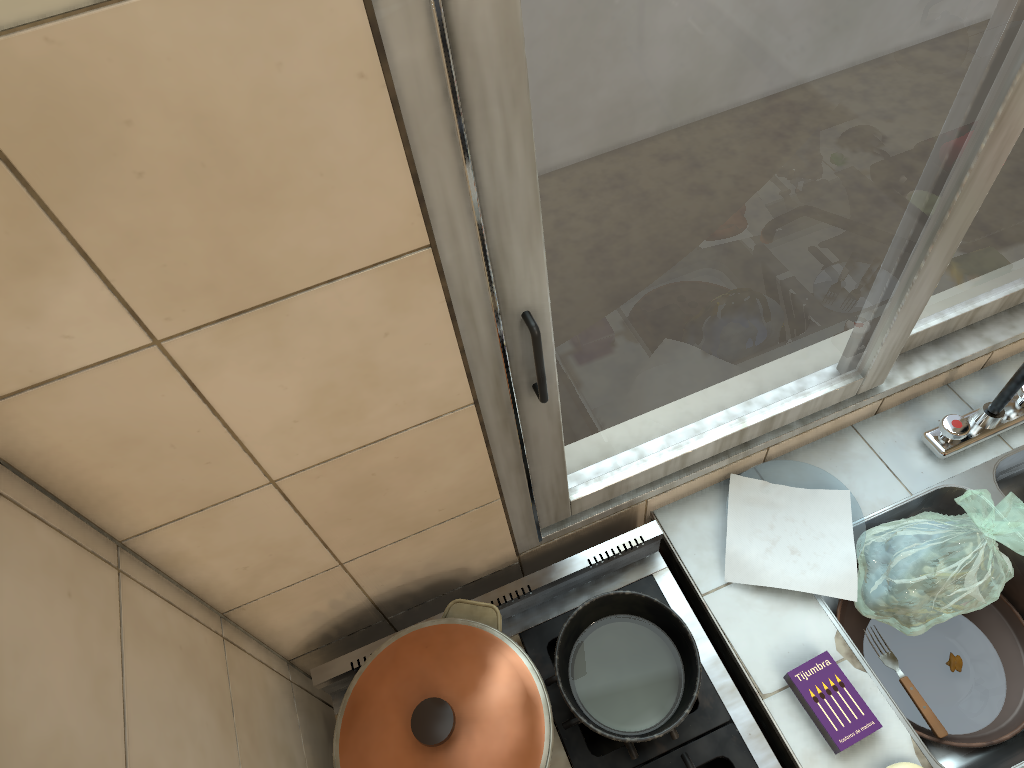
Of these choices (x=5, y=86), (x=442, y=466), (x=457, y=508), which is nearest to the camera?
(x=5, y=86)

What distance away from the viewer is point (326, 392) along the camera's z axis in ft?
2.08

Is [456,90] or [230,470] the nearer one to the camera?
[456,90]

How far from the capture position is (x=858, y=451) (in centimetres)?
116.3

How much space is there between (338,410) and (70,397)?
0.22m

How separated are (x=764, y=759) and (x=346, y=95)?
0.95 metres

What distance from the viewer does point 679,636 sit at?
3.144 ft

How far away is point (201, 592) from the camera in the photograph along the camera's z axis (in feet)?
2.64

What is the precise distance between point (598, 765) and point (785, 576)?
15.19 inches

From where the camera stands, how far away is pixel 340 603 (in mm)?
964

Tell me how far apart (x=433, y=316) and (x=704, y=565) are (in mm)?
689

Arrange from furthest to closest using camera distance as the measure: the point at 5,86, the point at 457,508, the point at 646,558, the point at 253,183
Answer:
the point at 646,558 → the point at 457,508 → the point at 253,183 → the point at 5,86

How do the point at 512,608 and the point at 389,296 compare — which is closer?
the point at 389,296

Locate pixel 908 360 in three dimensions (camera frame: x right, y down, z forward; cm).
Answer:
(68.2, -4.0, 117.9)

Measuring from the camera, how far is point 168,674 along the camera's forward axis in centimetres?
67.9

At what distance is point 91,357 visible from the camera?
509 millimetres

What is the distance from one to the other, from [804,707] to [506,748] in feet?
1.42

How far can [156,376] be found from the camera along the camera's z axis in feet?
1.79

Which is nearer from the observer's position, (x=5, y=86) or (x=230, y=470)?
(x=5, y=86)

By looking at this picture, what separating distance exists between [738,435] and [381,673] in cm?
63.6

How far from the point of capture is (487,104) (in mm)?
493

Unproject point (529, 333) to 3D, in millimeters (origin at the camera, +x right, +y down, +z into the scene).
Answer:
(18, -52, 702)

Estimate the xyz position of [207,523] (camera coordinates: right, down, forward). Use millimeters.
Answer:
(-316, 145, 712)
